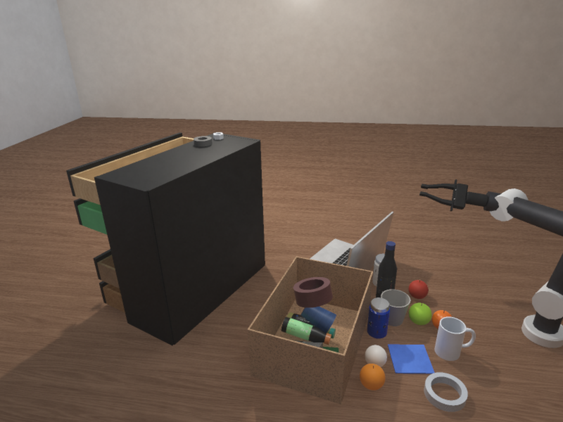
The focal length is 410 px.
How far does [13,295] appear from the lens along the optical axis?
4.948 feet

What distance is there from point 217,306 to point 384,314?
1.851ft

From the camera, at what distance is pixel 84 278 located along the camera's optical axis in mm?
1593

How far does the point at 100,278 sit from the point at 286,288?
62.4 cm

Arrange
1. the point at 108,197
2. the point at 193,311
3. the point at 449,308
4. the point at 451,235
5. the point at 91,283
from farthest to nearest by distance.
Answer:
the point at 451,235, the point at 91,283, the point at 449,308, the point at 193,311, the point at 108,197

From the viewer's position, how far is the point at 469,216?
2.018 metres

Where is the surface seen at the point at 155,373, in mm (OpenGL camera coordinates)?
(-358, -462, -1171)

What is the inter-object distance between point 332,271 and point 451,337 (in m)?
0.403

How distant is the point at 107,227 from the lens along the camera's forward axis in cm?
120.0

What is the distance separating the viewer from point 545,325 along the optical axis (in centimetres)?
123.4

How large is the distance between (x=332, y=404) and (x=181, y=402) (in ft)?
1.292

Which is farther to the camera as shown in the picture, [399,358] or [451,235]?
[451,235]

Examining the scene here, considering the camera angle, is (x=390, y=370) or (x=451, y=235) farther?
(x=451, y=235)

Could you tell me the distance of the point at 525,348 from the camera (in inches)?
48.65

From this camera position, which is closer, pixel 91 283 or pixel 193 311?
pixel 193 311

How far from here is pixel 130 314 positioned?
1.328 meters

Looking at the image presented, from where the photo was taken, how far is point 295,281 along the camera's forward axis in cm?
141.9

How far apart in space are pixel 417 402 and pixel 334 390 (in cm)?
22.1

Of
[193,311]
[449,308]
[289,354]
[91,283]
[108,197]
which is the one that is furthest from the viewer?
[91,283]

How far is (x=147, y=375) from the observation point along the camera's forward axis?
116.4 cm

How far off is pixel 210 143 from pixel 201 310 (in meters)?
0.554

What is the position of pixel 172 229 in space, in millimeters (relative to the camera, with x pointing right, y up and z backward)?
(-305, -52, -1149)

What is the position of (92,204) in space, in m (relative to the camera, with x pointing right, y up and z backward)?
(-0.603, 0.021, -1.318)
